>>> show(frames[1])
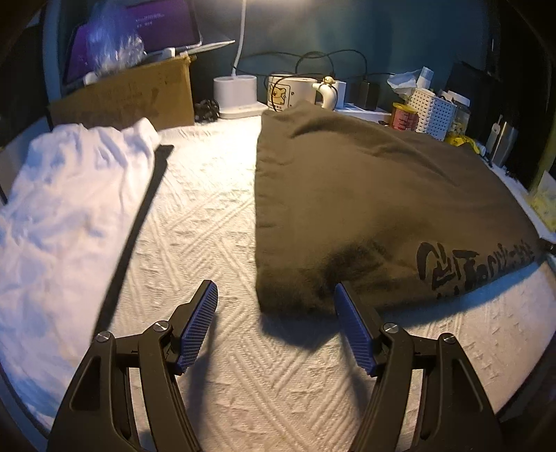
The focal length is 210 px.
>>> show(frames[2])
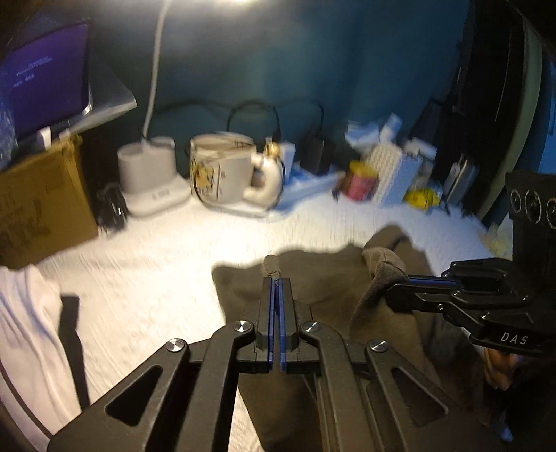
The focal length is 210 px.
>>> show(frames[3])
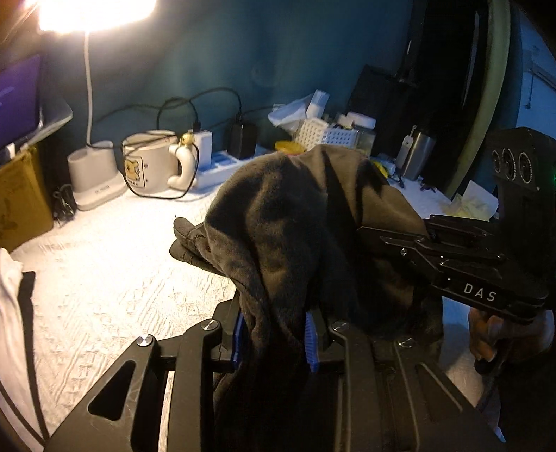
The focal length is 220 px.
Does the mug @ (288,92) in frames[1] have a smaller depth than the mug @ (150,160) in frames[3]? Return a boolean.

False

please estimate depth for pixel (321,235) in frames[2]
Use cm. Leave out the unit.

29.0

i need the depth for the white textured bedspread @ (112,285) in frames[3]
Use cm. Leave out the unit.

17.2

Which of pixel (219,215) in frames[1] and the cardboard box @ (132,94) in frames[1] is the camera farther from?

cardboard box @ (132,94) in frames[1]

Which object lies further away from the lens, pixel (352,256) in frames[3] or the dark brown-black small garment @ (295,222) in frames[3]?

pixel (352,256) in frames[3]

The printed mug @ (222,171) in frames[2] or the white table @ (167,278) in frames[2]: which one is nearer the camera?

white table

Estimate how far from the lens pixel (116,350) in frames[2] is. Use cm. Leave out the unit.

12.0

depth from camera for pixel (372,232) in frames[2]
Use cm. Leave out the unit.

32.1

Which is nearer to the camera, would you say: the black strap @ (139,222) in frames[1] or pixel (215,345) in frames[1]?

pixel (215,345) in frames[1]

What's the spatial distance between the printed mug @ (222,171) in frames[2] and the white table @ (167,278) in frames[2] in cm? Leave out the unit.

14.9

